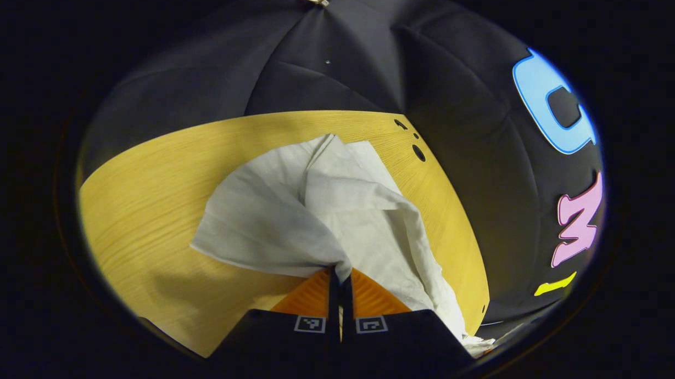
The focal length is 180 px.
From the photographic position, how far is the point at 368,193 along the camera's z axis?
0.599 ft

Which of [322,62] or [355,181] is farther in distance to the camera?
[322,62]

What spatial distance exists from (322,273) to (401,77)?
1.924ft

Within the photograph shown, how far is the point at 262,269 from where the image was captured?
0.101 m

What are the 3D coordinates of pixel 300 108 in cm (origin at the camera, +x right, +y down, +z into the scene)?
(-12.4, -30.5, 51.6)

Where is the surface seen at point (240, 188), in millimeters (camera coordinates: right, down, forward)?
(-70, -1, 113)

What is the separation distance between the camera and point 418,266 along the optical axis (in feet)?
0.628

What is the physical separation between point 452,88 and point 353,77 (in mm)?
295

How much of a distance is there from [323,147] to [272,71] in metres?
0.435

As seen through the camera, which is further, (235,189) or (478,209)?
(478,209)

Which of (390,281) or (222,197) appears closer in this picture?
(222,197)

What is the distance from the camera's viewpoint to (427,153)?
0.470 m

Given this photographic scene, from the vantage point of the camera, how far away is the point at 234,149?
0.127 meters

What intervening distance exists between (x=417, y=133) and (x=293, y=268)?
1.905ft

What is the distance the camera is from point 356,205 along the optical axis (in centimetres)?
17.1

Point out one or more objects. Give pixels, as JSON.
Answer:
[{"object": "wooden table", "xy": [154, 213]}]

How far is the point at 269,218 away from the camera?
0.116 m

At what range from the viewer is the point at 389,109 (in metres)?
0.519
